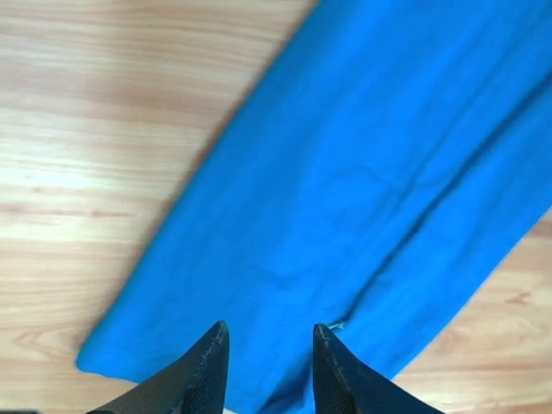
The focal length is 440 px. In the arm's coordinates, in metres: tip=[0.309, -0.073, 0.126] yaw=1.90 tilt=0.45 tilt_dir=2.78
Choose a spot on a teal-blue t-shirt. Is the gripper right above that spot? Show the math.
Teal-blue t-shirt: pixel (390, 191)
Going straight down, the gripper lands at: (211, 211)
Gap right in the image ≈ 0.110 m
Gap up in the image ≈ 0.000 m
Image right, in the arm's axes = (cos(yaw), sin(yaw)) = (cos(1.90), sin(1.90)) = (-0.323, 0.946)
Image up, in the arm's axes = (-sin(yaw), cos(yaw)) = (-0.946, -0.323)
Move = gap right × image right + gap up × image up = 0.110 × (-0.323, 0.946) + 0.000 × (-0.946, -0.323) = (-0.036, 0.104) m
New position = tip + move = (0.309, -0.073) + (-0.036, 0.104) = (0.273, 0.031) m
Distance to move = √((-0.036)² + 0.104²) = 0.110 m
Lined up (within 0.02 m)? 0.110 ≥ 0.02, so no
